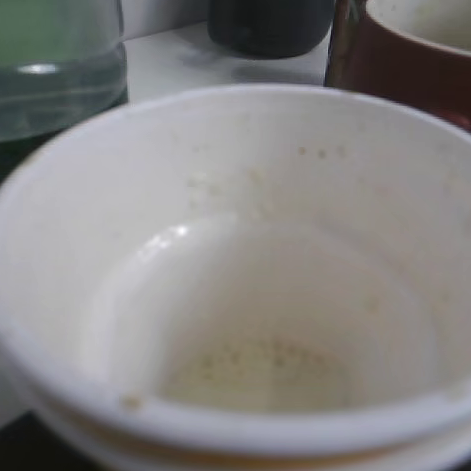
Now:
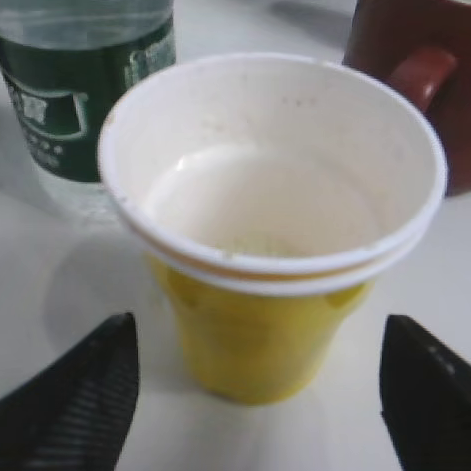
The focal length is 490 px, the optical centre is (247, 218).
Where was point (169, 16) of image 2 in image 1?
[123, 89]
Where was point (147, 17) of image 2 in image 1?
[94, 93]
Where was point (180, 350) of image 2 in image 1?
out of view
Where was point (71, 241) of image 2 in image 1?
[5, 383]
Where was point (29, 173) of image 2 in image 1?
out of view
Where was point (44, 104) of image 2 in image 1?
out of view
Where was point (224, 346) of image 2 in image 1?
out of view
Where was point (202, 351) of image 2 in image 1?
out of view
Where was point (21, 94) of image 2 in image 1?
out of view
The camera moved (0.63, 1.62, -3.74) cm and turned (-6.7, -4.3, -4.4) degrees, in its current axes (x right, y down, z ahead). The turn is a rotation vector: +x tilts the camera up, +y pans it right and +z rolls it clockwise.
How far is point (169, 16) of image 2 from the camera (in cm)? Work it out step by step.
Match in image 1: (123, 89)
Lens distortion: small
Without the rotation = (123, 89) rotated by (6.7, 4.3, 4.4) degrees = (170, 20)
Shift in y = 20 − 16 = 4 px, too small to triangulate
Estimated depth ≈ 15.6 cm
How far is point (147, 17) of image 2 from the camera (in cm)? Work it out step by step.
Match in image 1: (94, 93)
Lens distortion: small
Without the rotation = (94, 93) rotated by (6.7, 4.3, 4.4) degrees = (141, 23)
Shift in x = 141 − 147 = -6 px, too small to triangulate
Estimated depth ≈ 14.6 cm
